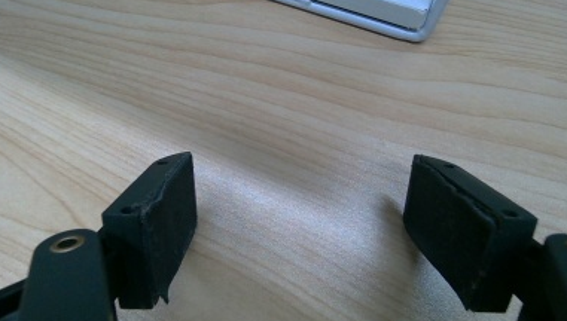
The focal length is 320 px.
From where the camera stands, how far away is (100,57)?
13.7 centimetres

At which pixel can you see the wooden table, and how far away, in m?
(295, 98), 0.129 m

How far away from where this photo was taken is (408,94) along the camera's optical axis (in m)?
0.132

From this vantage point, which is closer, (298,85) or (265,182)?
(265,182)

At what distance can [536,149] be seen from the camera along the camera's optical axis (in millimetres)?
120

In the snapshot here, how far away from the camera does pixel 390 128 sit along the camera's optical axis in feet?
0.404

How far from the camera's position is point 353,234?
4.05 inches

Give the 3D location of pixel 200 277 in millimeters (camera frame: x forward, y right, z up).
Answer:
(95, -25, -35)

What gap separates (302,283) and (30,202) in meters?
0.093

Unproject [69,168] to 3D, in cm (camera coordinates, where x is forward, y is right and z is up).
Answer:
(11.1, -7.6, -0.3)

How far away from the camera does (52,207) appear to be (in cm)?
10.4

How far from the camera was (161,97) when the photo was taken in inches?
5.02

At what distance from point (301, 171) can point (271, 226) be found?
0.073ft

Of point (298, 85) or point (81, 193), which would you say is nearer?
point (81, 193)

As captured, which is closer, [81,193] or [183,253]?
[183,253]

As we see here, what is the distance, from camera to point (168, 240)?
0.071m

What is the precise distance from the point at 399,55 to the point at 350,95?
1.29 inches
